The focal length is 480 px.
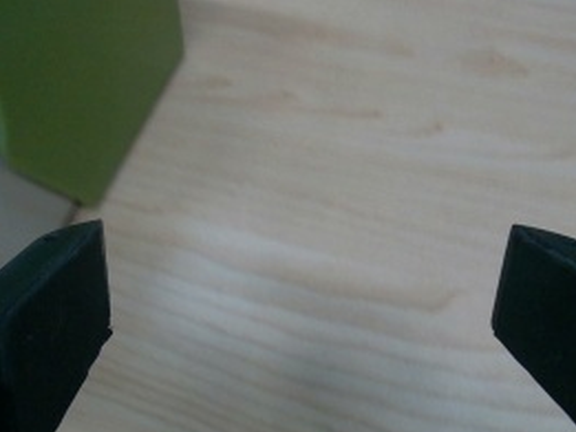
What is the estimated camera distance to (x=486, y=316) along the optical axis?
200 mm

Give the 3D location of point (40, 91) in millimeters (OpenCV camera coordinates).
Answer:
(-83, -42, 156)

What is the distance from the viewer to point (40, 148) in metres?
0.162

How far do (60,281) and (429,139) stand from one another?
0.219m

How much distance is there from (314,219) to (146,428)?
4.40 inches

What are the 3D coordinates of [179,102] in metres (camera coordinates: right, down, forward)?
(-0.059, -0.062, 0.260)

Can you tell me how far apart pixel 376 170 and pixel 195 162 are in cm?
8.9

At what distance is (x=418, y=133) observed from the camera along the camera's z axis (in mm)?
257

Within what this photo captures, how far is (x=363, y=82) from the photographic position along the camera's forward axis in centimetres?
27.8

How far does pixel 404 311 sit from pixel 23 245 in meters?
0.152

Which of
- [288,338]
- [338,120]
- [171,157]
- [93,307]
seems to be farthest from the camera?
[338,120]

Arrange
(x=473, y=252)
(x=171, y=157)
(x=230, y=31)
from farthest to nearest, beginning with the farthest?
1. (x=230, y=31)
2. (x=171, y=157)
3. (x=473, y=252)

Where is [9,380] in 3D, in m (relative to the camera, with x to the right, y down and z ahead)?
(-0.035, 0.021, 0.057)

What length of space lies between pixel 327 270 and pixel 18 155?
126 mm

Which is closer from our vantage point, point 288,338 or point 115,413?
point 115,413

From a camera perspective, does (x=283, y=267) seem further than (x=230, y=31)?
No

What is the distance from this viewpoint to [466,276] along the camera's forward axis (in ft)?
0.687

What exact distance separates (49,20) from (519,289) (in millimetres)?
156

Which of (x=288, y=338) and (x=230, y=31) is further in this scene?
(x=230, y=31)

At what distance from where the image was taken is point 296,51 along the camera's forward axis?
29.1 cm

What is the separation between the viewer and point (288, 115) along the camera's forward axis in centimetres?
25.9

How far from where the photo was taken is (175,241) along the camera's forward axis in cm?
20.9

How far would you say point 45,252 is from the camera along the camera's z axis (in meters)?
0.074
